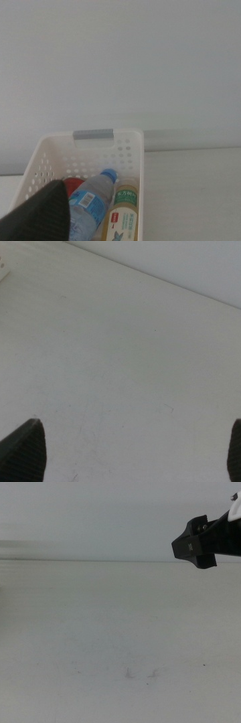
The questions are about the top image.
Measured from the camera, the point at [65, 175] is 61.4 centimetres away.
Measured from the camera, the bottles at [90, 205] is 46.2 centimetres away.
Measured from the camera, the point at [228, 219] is 54.4 centimetres away.
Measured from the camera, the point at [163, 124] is 65.2 centimetres away.
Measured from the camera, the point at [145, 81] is 58.7 centimetres away.
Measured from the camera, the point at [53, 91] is 61.5 centimetres away.
